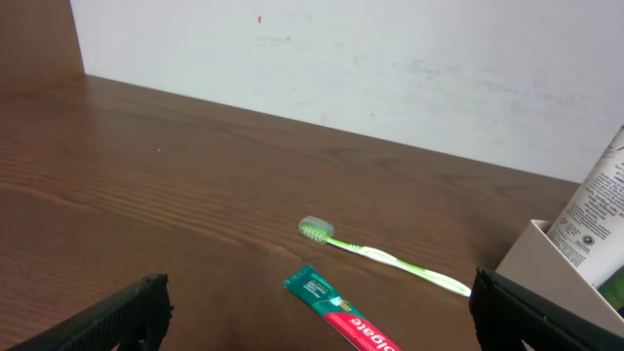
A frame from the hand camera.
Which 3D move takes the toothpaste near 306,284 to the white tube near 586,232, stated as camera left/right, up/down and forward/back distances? Right by 21.9 cm / up by 5.5 cm / back by 4.7 cm
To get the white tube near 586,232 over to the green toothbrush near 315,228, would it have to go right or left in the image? Left
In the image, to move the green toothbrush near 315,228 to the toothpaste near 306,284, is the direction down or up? Down
